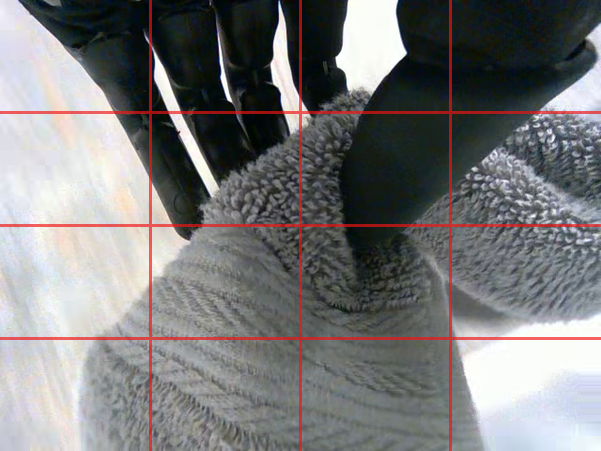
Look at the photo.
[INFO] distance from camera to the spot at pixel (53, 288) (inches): 19.8
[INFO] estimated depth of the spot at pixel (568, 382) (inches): 18.9
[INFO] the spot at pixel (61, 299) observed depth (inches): 19.8
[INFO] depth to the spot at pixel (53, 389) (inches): 19.2
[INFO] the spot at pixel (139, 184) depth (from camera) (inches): 21.3
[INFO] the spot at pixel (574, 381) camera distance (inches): 18.9
